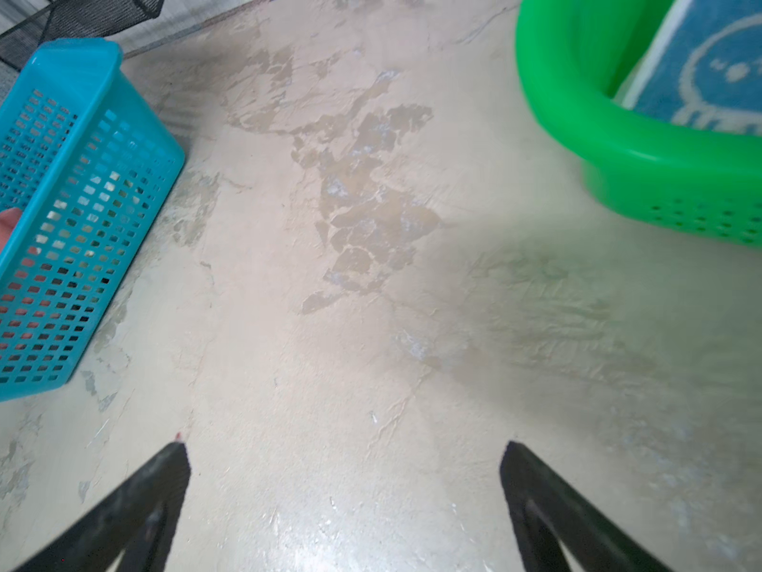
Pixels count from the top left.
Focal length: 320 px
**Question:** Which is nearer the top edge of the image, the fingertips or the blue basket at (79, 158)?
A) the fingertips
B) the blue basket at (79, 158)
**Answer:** B) the blue basket at (79, 158)

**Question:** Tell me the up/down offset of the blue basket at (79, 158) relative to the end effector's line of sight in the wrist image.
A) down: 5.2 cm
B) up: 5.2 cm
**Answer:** B) up: 5.2 cm

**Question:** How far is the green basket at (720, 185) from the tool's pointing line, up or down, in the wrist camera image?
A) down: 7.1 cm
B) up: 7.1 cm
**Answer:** B) up: 7.1 cm

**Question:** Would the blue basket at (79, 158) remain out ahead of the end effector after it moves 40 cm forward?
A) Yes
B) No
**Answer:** B) No

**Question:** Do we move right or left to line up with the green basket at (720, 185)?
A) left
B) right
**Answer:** B) right

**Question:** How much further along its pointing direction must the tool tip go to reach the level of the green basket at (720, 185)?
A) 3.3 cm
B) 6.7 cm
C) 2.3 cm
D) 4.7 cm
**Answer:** C) 2.3 cm

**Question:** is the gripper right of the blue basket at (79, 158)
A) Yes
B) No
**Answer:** A) Yes

